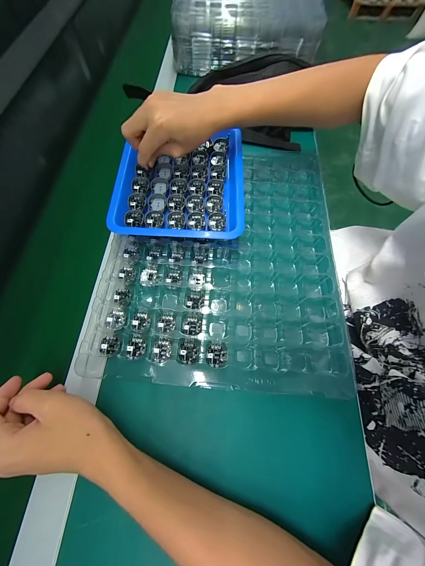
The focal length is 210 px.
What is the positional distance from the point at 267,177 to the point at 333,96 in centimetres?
12.3

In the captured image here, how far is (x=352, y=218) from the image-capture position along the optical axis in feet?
4.330

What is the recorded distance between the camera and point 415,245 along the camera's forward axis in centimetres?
25.1

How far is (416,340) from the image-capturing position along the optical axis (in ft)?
0.842

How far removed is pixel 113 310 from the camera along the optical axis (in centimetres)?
26.0

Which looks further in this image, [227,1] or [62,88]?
[62,88]

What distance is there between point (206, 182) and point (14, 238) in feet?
3.289

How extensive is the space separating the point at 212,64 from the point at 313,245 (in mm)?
470

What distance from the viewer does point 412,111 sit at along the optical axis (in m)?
0.223

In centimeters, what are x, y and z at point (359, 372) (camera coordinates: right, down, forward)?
(18.5, 11.3, 26.9)

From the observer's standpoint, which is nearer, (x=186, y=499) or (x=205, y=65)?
(x=186, y=499)

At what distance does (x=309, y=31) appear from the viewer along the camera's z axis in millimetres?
415

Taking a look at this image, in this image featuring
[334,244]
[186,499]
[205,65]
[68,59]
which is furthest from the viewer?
[68,59]

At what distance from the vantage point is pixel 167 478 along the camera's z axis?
0.604 feet

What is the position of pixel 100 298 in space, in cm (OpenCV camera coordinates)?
(-14.5, 2.0, 26.4)

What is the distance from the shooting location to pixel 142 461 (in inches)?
7.23

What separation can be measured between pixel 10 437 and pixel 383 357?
1.290 ft

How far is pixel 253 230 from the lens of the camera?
12.53 inches

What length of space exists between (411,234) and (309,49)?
46.2cm

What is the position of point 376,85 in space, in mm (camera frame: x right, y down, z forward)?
(194, -235, 253)

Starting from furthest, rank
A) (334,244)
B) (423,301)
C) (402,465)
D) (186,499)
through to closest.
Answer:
(334,244)
(423,301)
(402,465)
(186,499)

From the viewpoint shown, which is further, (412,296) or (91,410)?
(412,296)

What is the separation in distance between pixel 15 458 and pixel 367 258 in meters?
0.515
